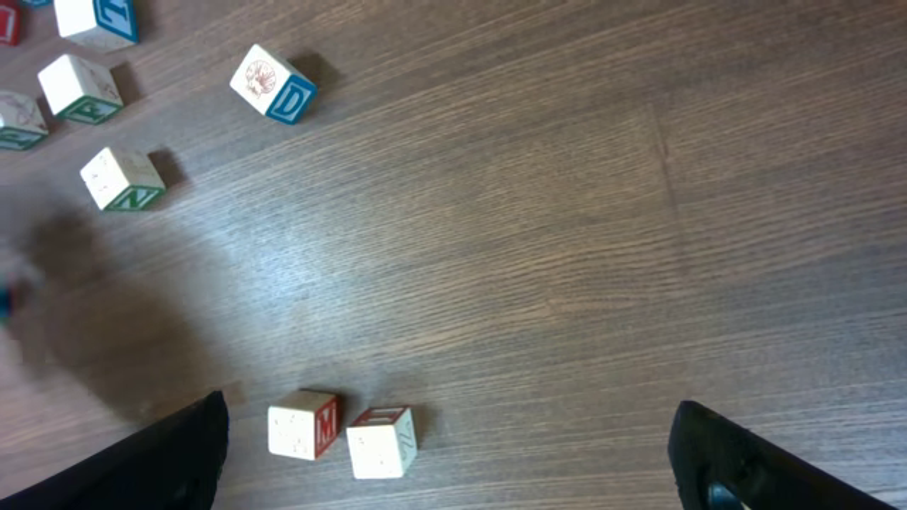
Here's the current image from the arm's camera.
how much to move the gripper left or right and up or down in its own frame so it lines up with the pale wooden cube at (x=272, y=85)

Left 102 millimetres / up 50 millimetres

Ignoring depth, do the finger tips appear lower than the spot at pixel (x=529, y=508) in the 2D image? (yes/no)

No

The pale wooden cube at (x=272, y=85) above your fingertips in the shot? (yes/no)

Yes

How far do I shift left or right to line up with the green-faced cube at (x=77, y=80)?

Left 243 millimetres

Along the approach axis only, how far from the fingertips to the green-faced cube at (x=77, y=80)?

Roughly 242 millimetres

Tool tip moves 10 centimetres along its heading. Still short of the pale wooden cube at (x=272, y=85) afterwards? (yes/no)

Yes

